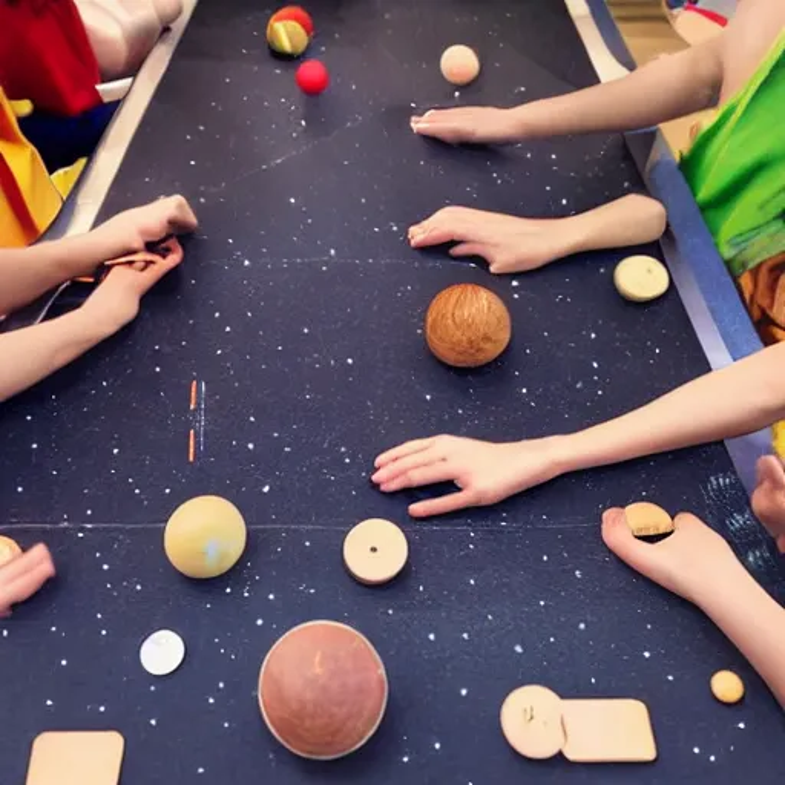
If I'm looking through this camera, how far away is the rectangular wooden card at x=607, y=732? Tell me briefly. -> Maybe 900mm.
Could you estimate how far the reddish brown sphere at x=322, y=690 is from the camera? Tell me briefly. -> Roughly 847mm.
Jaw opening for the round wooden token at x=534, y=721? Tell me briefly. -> The round wooden token at x=534, y=721: about 52mm.
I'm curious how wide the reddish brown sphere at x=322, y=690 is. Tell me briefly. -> 92mm wide.
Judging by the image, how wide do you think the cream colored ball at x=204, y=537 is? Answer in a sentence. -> I'd say 62mm.
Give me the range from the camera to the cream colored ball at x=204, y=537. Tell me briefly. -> 930mm, roughly.
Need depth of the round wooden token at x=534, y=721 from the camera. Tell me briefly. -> 900mm, roughly.
